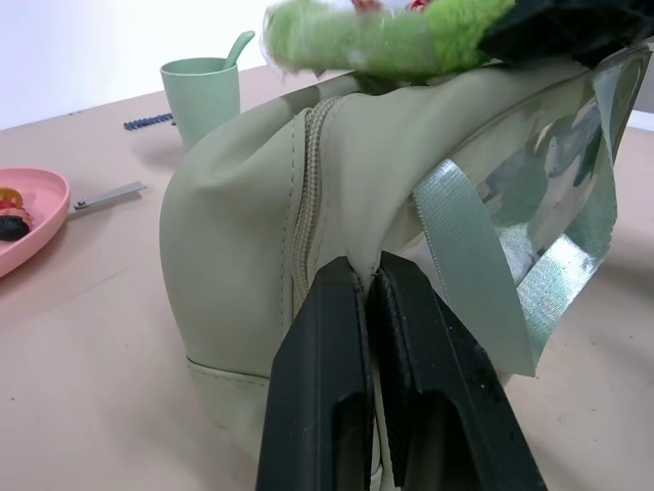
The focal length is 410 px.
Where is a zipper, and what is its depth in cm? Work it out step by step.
Location: (310, 207)
Edge pixels: (294, 289), (324, 100)
Span in the image = √((324 − 294)² + (289 − 100)²) = 191 px
Actual span ≈ 5.8 cm
Depth = focal length × actual span ÷ span in the image = 410 × 5.8 ÷ 191 = 12.5 cm
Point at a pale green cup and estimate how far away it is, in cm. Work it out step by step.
Location: (202, 92)
Edge pixels: (170, 108), (239, 91)
Span in the image = √((239 − 170)² + (108 − 91)²) = 71 px
Actual span ≈ 6.6 cm
Depth = focal length × actual span ÷ span in the image = 410 × 6.6 ÷ 71 = 38.1 cm
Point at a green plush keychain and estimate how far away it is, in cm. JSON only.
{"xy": [317, 36], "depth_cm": 13.1}
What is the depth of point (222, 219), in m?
0.12
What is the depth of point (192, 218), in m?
0.13
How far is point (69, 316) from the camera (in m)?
0.26
